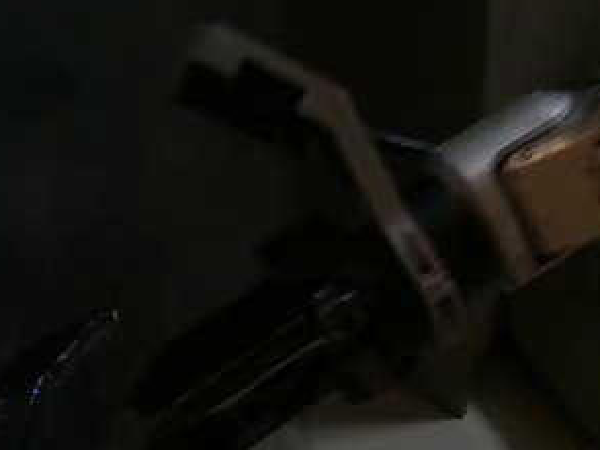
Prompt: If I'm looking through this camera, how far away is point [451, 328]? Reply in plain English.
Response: It's 28.5 cm away.

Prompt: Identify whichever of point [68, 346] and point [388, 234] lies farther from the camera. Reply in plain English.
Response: Point [388, 234] lies farther out.

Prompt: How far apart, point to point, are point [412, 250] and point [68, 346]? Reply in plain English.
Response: Estimated: 19.7 cm.

